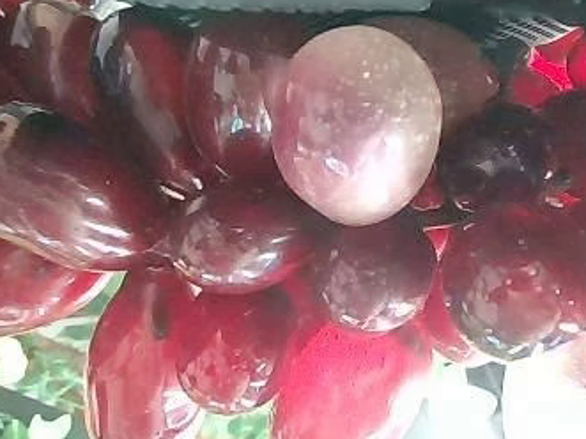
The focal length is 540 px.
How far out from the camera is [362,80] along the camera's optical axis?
0.069 meters

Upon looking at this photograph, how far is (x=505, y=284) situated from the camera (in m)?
0.074

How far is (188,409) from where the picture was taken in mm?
98

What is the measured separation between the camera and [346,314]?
0.081 m

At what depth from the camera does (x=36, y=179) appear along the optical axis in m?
0.081

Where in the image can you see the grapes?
(225, 207)

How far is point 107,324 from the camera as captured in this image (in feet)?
0.339

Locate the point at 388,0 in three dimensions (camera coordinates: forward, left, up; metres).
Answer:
(0.065, -0.012, 0.027)

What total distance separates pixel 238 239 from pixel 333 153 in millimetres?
19

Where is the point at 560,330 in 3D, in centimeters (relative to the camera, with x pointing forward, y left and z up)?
(7.4, -3.9, -1.6)

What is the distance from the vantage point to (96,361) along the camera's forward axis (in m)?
0.099

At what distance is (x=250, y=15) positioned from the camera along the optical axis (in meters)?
0.076
